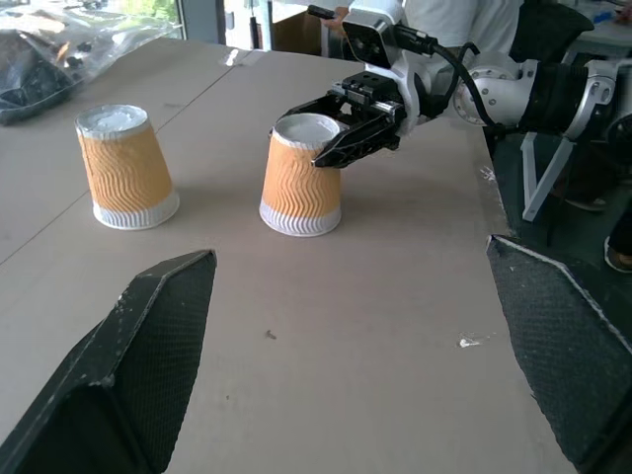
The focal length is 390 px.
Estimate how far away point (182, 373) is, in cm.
7.6
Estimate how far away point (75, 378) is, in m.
0.056
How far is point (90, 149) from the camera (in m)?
0.289
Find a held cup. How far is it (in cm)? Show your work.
Position in the image: (300, 176)
Endpoints: (299, 236), (304, 113)
Size in pixels = sqrt((304 - 299)^2 + (236 - 113)^2) = 123 px
Actual size ≈ 10.1 cm
Depth = focal length * actual size / size in pixels = 390 * 10.1 / 123 = 32.0 cm
